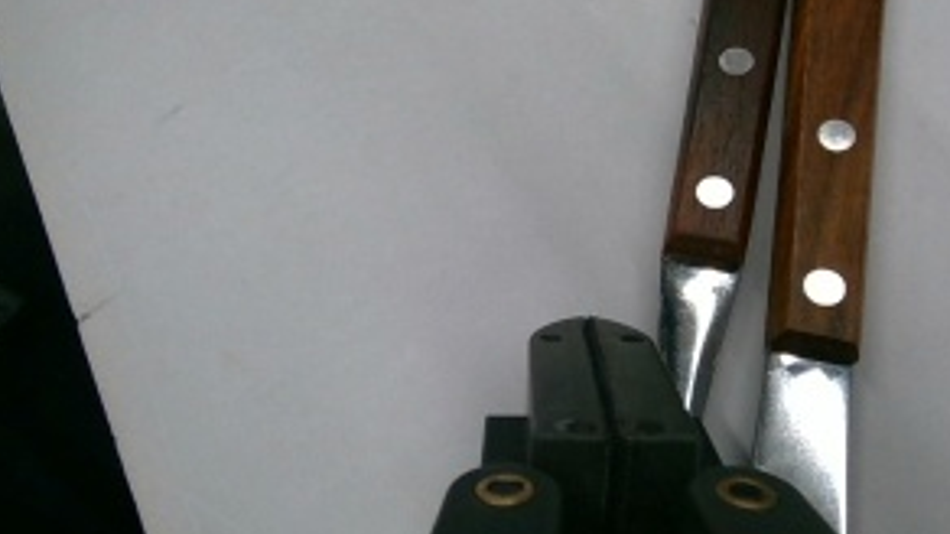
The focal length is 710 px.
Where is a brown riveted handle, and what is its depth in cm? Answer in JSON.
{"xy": [837, 21], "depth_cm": 12.1}
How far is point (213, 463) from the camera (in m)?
0.115
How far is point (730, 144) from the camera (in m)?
0.115
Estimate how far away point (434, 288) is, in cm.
12.2
